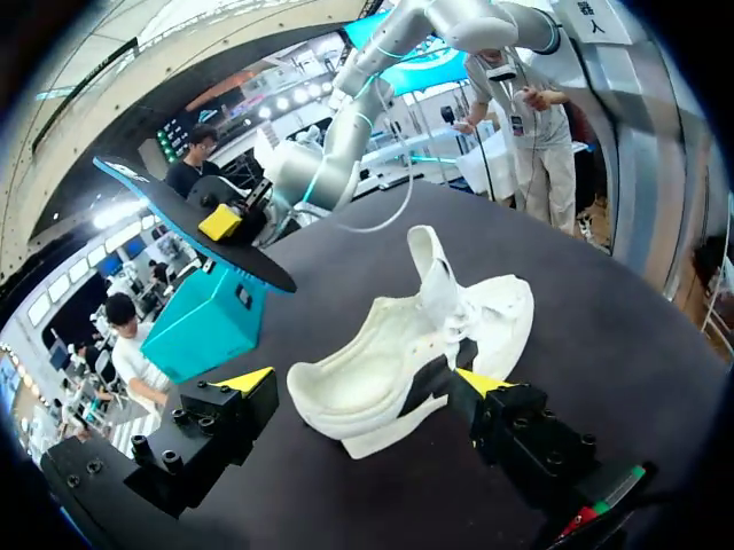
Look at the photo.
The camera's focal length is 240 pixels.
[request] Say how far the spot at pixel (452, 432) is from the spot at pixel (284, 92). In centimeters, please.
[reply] Roughly 645.6 centimeters.
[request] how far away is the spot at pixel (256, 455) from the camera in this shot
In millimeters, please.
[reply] Roughly 244 millimeters.
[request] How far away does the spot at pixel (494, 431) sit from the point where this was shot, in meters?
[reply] Roughly 0.061 meters.
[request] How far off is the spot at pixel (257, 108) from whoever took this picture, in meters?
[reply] Roughly 4.248 meters.
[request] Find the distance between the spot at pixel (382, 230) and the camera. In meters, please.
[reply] Roughly 0.647 meters.
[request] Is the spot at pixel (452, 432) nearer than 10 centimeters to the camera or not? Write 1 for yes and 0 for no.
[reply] 0
